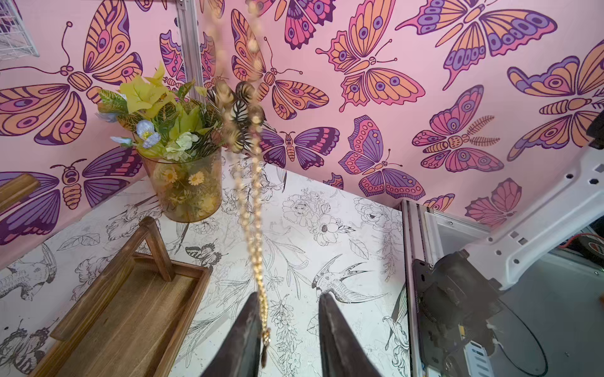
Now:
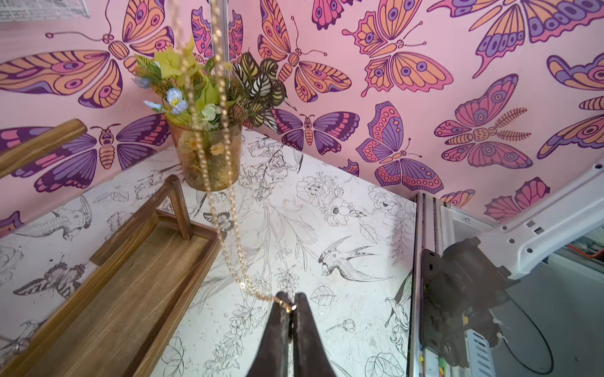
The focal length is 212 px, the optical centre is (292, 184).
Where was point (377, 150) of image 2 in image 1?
[359, 162]
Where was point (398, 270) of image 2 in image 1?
[392, 284]
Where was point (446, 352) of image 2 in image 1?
[448, 369]
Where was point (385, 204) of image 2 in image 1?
[372, 215]
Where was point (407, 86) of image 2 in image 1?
[383, 100]
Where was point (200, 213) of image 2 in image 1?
[182, 249]
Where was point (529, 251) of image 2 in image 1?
[516, 262]
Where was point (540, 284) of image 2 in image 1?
[524, 281]
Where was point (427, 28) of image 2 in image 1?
[396, 45]
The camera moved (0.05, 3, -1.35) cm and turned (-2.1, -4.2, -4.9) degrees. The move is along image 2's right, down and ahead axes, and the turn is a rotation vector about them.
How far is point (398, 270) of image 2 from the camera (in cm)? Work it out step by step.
In image 1: (392, 284)
Lens distortion: small
With the camera's turn undone = (392, 284) rotated by (2.1, 4.2, 4.9) degrees = (401, 287)
Parallax in y = 287 - 270 = 17 px
Pixels from centre = 287 - 184 = 103 px
Depth = (focal length * move down - pixels from centre * move ahead) / parallax = (212 * 3 - 103 * (-1.35)) / 17 = (636 - (-139.05)) / 17 = 775.05 / 17 = 45.6 cm
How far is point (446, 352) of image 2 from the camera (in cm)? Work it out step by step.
In image 1: (448, 369)
Lens distortion: small, but non-square pixels can throw off triangulation
Depth by eye: about 34.5 cm
